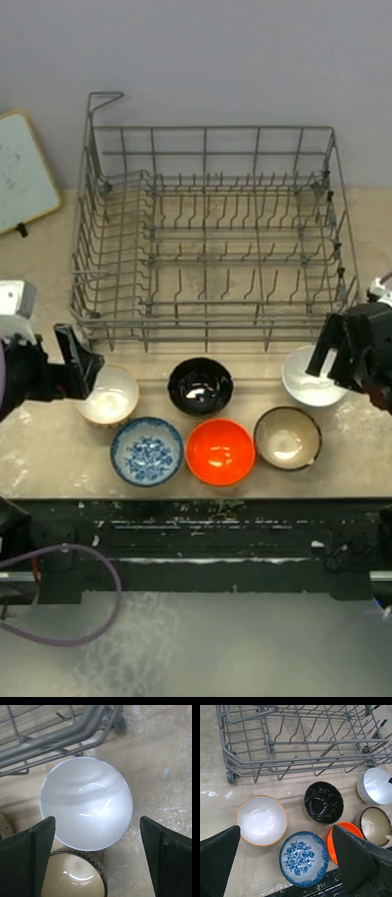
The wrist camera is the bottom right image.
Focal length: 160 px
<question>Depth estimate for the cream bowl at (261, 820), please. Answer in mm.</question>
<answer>In camera coordinates, the cream bowl at (261, 820) has a depth of 372 mm.</answer>
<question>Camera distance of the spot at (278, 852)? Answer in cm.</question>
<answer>The camera sees the spot at (278, 852) at a depth of 38.3 cm.</answer>
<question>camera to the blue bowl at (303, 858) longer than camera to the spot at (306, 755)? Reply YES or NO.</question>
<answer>NO</answer>
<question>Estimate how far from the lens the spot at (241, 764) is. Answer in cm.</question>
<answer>The camera is separated from the spot at (241, 764) by 24.9 cm.</answer>
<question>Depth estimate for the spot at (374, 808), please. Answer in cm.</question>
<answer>The spot at (374, 808) lies at roughly 45.5 cm from the camera.</answer>
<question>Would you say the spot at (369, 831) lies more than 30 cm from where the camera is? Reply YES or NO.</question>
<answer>YES</answer>
